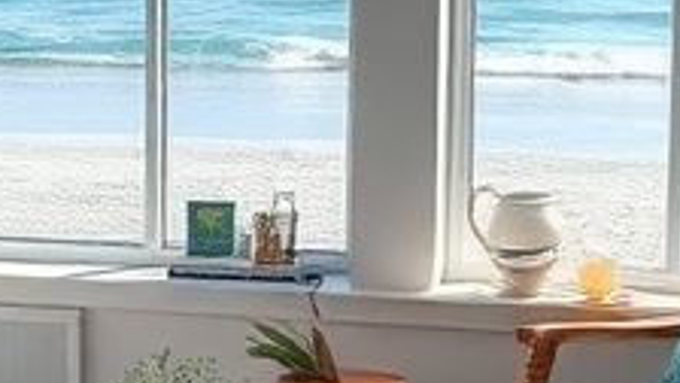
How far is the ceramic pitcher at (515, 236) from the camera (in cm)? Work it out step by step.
Edge pixels: (517, 191), (517, 297)
Real size ≈ 29.5 cm
Apparent size = 297 - 191 = 106 px
Focal length ≈ 2400 px
Depth = focal length * real size / apparent size = 2400 * 29.5 / 106 = 667.9 cm
